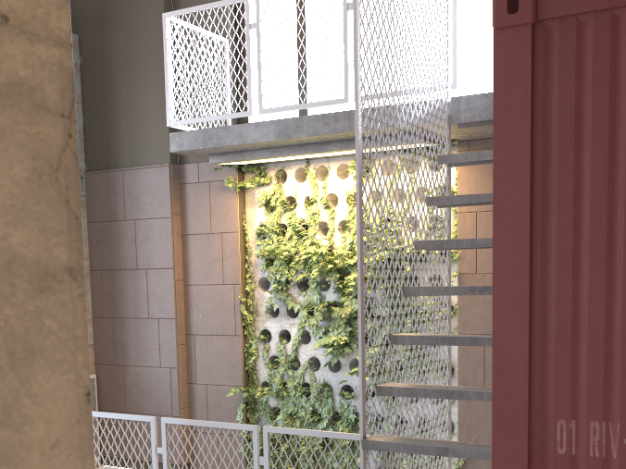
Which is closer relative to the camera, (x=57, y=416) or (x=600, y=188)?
(x=57, y=416)

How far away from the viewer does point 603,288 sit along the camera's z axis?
3.20m

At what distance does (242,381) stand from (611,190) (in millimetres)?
5361

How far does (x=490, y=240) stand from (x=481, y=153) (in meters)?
0.73

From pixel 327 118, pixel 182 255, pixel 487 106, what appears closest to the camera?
pixel 487 106

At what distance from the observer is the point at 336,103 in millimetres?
6501

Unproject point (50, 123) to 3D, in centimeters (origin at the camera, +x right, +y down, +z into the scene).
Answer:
(-37, -15, 123)

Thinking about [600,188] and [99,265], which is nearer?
[600,188]

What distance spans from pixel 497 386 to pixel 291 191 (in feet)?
15.5

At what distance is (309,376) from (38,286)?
6.64 m

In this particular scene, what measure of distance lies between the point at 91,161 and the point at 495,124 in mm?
6304

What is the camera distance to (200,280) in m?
8.28

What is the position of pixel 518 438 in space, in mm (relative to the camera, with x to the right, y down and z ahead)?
(872, 857, 3323)

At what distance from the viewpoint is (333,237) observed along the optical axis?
7.63 m

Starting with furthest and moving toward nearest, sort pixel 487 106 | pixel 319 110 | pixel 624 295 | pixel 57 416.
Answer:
pixel 319 110 > pixel 487 106 > pixel 624 295 > pixel 57 416

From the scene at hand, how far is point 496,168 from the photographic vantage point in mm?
3446

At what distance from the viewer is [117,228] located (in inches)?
344

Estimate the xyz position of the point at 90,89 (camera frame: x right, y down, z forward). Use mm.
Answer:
(-2280, -1455, 8985)

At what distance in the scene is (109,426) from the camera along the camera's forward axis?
8.73 m

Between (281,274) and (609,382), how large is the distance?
16.3 feet

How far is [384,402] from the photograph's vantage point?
4859mm

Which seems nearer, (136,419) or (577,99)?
(577,99)

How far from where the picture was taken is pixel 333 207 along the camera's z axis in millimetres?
7791
